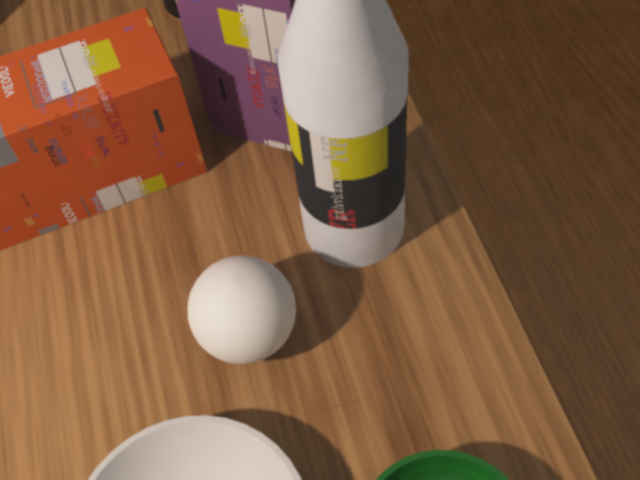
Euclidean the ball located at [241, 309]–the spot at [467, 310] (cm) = 13.1
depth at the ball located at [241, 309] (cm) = 40.5
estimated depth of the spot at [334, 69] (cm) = 35.1
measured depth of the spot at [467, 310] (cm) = 45.5
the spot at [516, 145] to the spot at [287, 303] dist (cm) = 131.6
